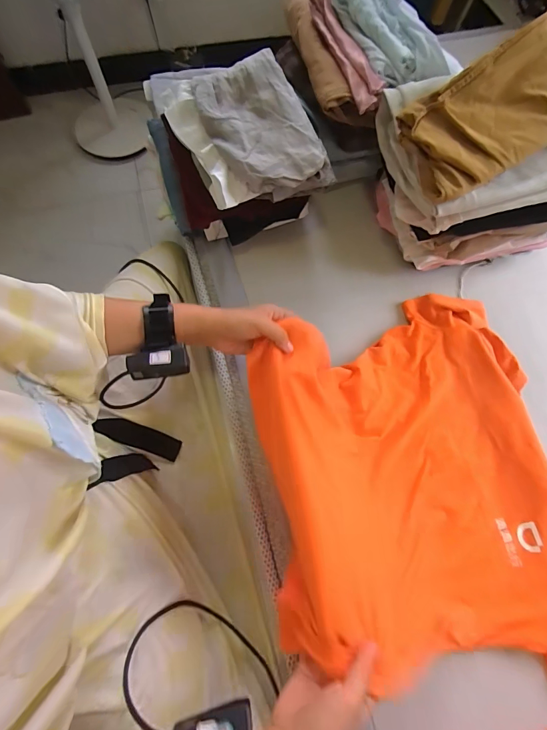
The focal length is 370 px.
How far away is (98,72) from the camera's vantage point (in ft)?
3.729

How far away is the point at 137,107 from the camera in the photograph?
1370 millimetres

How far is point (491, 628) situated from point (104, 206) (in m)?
1.442

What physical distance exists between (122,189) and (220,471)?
1129mm

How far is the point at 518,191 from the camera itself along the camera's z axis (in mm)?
464

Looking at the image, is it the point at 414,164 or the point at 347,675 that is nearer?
the point at 347,675

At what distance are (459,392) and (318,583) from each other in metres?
0.338

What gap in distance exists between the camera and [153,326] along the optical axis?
1.450 feet

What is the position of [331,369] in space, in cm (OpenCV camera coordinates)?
(8.5, -0.1, 56.4)

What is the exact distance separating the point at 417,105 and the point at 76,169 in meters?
1.329

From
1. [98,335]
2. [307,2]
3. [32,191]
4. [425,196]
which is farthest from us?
[32,191]

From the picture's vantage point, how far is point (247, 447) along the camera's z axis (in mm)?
575

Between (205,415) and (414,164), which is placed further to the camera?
(205,415)

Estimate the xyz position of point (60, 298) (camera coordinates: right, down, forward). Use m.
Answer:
(-0.213, -0.071, 0.360)

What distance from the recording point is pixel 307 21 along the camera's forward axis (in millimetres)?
557

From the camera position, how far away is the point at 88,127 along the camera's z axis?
128.7cm

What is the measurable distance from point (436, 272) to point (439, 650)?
0.523 m

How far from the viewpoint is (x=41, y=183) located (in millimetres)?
1273

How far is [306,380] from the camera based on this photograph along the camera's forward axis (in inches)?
18.79

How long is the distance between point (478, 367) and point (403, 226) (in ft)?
0.843

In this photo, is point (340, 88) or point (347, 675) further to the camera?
point (340, 88)

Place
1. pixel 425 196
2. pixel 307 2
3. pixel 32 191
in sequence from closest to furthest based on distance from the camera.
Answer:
1. pixel 425 196
2. pixel 307 2
3. pixel 32 191

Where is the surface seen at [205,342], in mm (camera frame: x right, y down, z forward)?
(-88, -36, 478)
